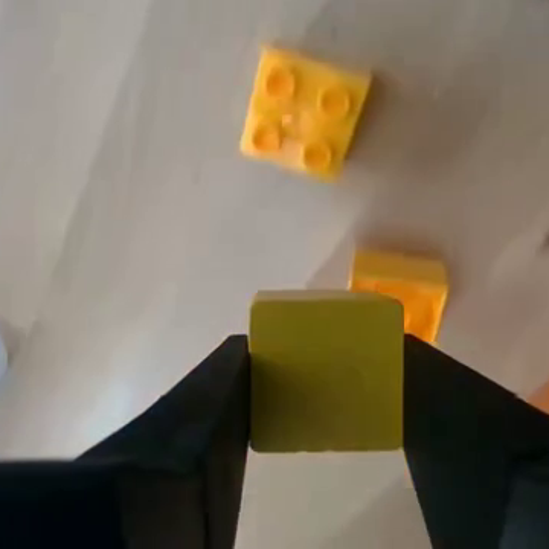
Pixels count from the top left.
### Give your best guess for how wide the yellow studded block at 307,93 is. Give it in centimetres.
3.2

